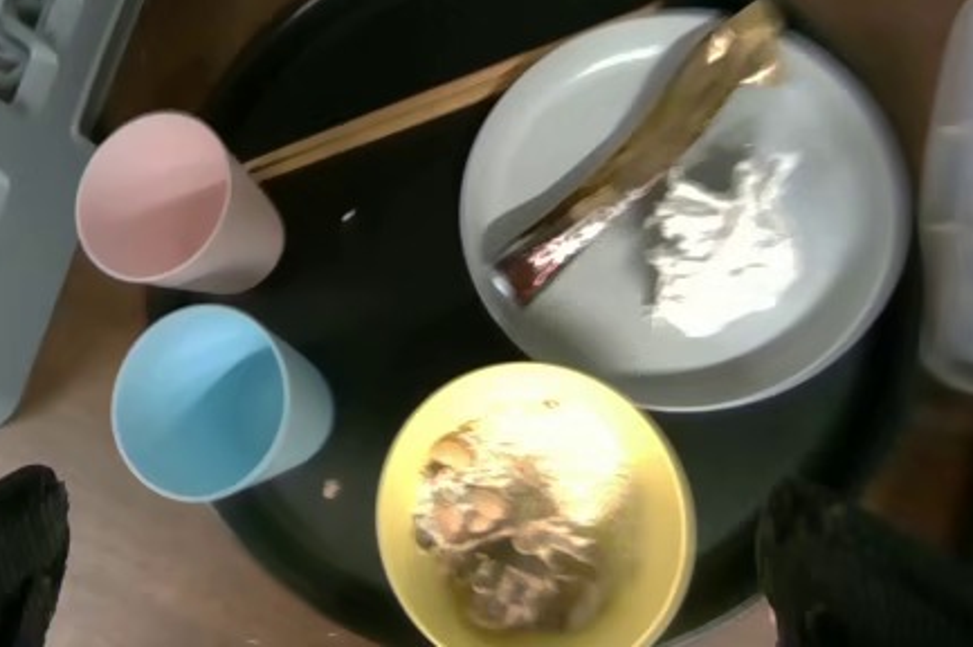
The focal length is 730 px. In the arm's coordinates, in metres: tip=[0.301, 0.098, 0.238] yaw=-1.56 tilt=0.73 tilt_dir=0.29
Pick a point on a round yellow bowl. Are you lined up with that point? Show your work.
Round yellow bowl: pixel (533, 511)
Spot straight below the gripper: (544, 460)
Error right in the picture ≈ -0.004 m
Error up in the picture ≈ -0.021 m
Picture right, in the arm's axes = (cos(yaw), sin(yaw)) = (cos(-1.56), sin(-1.56)) = (0.011, -1.000)
Picture up, in the arm's axes = (-sin(yaw), cos(yaw)) = (1.000, 0.011)
Move = error right × picture right + error up × picture up = -0.004 × (0.011, -1.000) + (-0.021) × (1.000, 0.011) = (-0.021, 0.004) m
New position = tip + move = (0.301, 0.098) + (-0.021, 0.004) = (0.280, 0.102) m
Distance to move = √((-0.021)² + 0.004²) = 0.021 m
Lined up (within 0.02 m)? 0.021 ≥ 0.02, so no
